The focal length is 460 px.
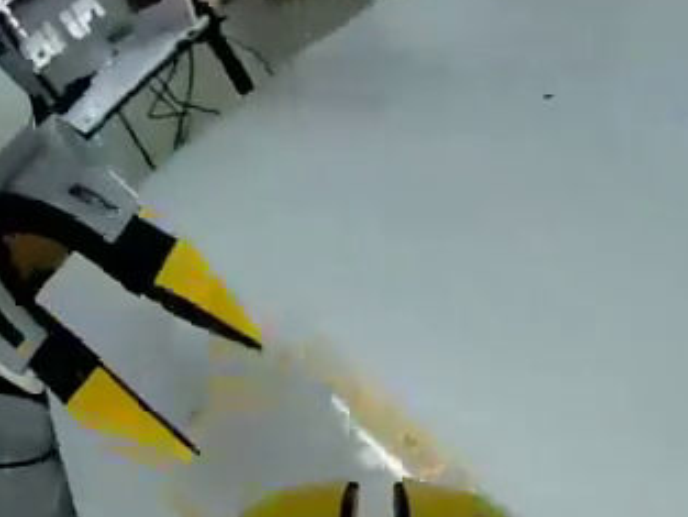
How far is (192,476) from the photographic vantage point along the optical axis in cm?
30.0

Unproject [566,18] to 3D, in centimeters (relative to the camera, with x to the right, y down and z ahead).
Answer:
(30.8, -34.3, 54.1)

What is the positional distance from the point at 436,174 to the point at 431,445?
0.809 ft

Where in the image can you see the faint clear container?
[306,414]

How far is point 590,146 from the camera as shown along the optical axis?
0.358 metres

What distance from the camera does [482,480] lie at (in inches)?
8.86

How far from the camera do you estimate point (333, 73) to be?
0.674 meters

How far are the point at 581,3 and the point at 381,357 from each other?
0.619 meters

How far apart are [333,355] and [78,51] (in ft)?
18.295

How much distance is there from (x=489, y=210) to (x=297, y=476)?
0.244m

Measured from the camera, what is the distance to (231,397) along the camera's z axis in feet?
1.097

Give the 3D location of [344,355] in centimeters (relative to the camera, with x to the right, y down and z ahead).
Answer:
(0.0, 6.7, 32.0)

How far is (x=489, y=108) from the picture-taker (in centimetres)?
45.0

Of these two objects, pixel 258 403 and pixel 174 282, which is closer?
pixel 174 282

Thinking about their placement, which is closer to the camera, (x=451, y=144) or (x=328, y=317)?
(x=328, y=317)

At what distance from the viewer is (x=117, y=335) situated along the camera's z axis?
0.451 metres

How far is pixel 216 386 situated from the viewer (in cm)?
34.8

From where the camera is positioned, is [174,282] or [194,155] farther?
[194,155]
